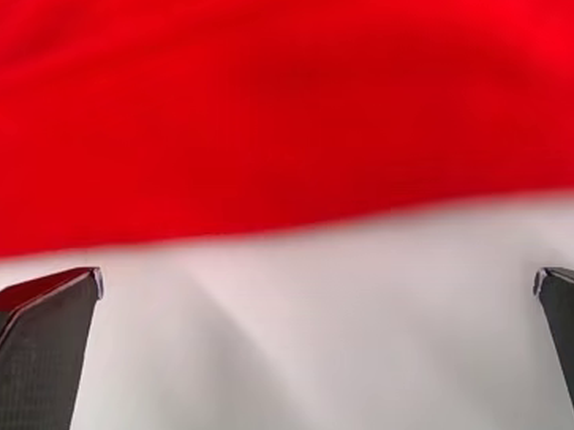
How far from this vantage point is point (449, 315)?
11.0cm

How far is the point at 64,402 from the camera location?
86mm

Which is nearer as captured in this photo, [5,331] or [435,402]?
[5,331]

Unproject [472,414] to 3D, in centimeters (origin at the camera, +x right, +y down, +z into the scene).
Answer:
(3.2, 3.5, 10.7)

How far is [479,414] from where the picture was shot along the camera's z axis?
106 millimetres

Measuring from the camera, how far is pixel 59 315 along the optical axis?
0.281 ft

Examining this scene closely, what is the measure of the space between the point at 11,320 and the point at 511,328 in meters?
0.078

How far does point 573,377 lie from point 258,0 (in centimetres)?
9.1

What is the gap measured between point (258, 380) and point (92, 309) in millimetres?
45

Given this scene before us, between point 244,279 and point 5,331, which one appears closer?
point 5,331

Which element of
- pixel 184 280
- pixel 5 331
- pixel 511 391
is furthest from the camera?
pixel 184 280

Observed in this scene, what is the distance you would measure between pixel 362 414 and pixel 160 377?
51 millimetres

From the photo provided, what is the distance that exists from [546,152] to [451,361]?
4.0cm

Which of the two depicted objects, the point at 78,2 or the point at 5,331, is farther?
the point at 78,2

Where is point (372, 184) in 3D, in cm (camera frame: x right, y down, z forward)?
(1.6, -0.6, 11.9)

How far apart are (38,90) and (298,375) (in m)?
0.102

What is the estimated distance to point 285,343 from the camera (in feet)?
0.426

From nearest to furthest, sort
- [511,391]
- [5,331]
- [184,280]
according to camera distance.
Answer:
[5,331], [511,391], [184,280]

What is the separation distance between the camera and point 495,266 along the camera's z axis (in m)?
0.105

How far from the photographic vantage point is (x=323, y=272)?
0.408 ft

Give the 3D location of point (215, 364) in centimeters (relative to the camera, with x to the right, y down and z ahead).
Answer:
(-1.6, 3.3, 13.9)

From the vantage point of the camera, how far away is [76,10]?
6.15 inches

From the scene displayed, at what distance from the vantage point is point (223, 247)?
0.452 ft
